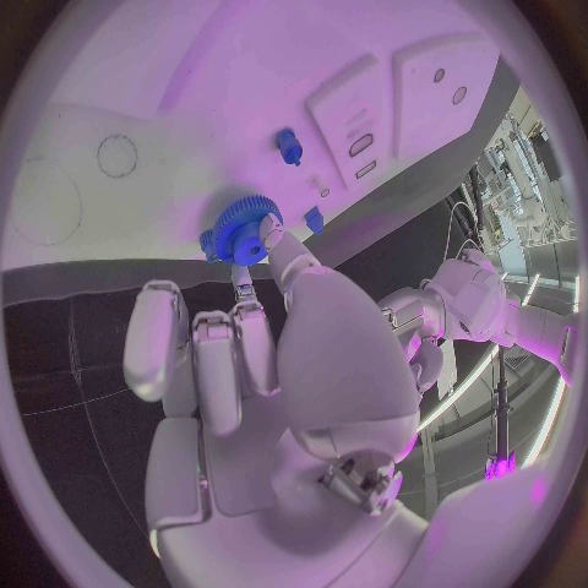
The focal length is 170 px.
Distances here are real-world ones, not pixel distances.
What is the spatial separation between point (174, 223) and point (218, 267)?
11.1cm

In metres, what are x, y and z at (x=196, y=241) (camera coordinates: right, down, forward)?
(-0.094, -0.042, 0.149)

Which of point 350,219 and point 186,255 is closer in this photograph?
point 186,255

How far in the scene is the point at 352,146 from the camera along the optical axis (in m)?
0.111

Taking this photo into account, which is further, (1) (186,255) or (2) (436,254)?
(2) (436,254)

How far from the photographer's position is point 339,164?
127mm

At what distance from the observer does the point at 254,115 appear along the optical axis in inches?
2.85

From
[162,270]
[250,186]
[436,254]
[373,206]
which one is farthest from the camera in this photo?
[436,254]

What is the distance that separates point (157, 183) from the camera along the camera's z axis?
75 millimetres

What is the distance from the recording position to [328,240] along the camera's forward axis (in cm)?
33.3

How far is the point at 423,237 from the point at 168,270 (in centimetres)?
72.5

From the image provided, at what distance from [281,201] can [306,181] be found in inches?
1.19

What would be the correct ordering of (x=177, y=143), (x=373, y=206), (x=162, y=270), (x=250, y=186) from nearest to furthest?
(x=177, y=143) < (x=250, y=186) < (x=162, y=270) < (x=373, y=206)

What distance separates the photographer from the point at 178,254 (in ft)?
0.490

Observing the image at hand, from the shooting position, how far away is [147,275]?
147mm

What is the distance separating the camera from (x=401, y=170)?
6.89 inches

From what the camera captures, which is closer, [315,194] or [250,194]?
[250,194]

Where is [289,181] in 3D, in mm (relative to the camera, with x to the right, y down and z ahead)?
(1, -80, 137)

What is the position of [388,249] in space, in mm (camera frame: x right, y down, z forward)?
(376, -132, 549)

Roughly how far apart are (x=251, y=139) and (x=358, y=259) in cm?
62.0

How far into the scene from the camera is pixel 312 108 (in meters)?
0.075

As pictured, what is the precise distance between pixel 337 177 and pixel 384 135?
0.059 meters

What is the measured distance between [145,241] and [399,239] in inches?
27.10
